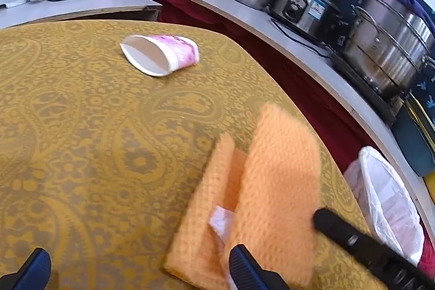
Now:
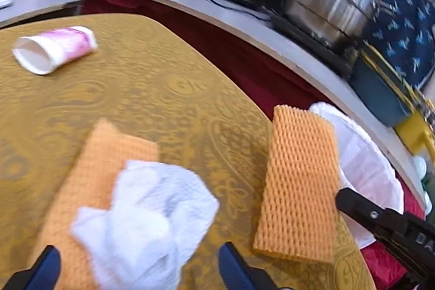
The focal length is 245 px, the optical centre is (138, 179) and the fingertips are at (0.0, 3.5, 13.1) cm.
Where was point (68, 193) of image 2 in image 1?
[205, 192]
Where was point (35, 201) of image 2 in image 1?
[163, 195]
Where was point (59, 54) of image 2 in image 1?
[174, 61]
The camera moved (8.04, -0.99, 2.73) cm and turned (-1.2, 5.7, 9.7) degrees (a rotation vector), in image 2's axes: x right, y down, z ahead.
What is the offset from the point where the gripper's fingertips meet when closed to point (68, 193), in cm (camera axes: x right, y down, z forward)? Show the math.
In image 1: (205, 192)
Lens distortion: small
Corrected for the turn = (205, 192) rotated by (1.2, -5.7, -9.7) degrees = (180, 177)
Parallax in x = 180 - 68 = 112 px
Pixels from centre = 180 - 138 = 42 px
Depth = (focal length * move right - pixels from centre * move ahead) / parallax = (245 * 8.04 - 42 * 2.73) / 112 = (1969.8 - 114.66) / 112 = 1855.14 / 112 = 16.6 cm
Right of the camera: about -4.9 cm
Down from the camera: about 1.0 cm
From the fingertips = (right, down, depth) - fingertips = (-4.9, 1.0, 16.6) - (0.0, 3.5, 13.1) = (-4.9, -2.5, 3.5) cm
Between the fingers? no
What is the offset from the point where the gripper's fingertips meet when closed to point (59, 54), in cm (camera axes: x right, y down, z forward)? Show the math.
In image 1: (174, 61)
Lens distortion: too large to triangulate
Depth by eye: about 24.0 cm
Right of the camera: about -8.8 cm
Down from the camera: about -14.0 cm
From the fingertips = (right, down, depth) - fingertips = (-8.8, -14.0, 24.0) - (0.0, 3.5, 13.1) = (-8.8, -17.5, 10.9) cm
Between the fingers? no
